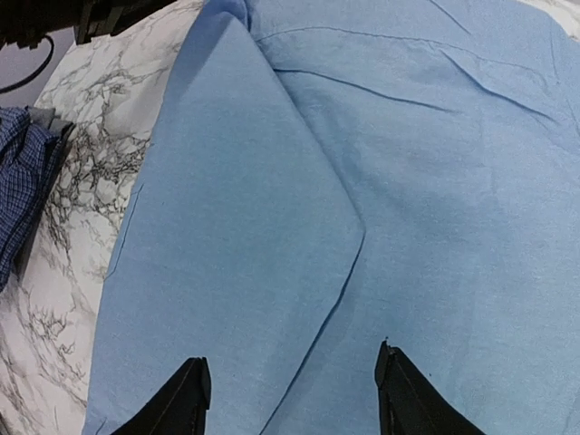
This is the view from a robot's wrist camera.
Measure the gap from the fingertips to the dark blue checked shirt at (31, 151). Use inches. 15.7 in, roughly.
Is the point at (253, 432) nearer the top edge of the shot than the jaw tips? Nope.
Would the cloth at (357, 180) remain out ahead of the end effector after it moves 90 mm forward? yep
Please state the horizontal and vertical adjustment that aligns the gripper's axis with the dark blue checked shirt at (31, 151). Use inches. Move 12.4 in left and 1.1 in up.
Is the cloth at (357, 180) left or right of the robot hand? Looks like right.
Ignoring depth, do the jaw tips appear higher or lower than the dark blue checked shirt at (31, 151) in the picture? The jaw tips are lower in the picture.
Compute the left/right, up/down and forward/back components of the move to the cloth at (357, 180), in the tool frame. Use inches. Move the gripper 1.8 in right, 0.9 in up and 4.7 in forward.
